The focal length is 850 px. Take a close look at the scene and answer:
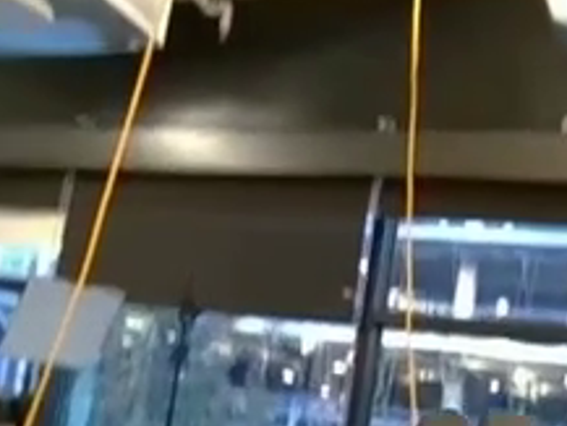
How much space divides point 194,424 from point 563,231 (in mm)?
1594

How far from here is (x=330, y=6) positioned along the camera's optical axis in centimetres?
350.5

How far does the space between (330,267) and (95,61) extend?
1452 mm

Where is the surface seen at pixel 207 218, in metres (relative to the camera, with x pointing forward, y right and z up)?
(3.502, -0.296, -0.029)

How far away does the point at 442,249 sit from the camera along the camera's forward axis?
122.89 inches

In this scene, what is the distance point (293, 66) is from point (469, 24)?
0.71m

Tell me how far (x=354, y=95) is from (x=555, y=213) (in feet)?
2.97

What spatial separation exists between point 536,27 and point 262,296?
1.45 metres

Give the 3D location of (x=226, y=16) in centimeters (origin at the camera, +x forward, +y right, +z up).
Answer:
(369.1, -22.6, 80.8)

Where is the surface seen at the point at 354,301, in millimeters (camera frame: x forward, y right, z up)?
(3160, 271, -336)

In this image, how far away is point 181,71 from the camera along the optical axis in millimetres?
3708

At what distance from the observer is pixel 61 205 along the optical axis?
379.6 cm

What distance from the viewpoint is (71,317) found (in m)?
2.83

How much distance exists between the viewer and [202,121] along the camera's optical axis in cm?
359.1

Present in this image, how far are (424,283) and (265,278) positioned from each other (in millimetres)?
630

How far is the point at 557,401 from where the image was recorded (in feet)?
9.28

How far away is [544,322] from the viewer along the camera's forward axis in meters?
2.91

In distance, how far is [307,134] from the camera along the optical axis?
3369mm
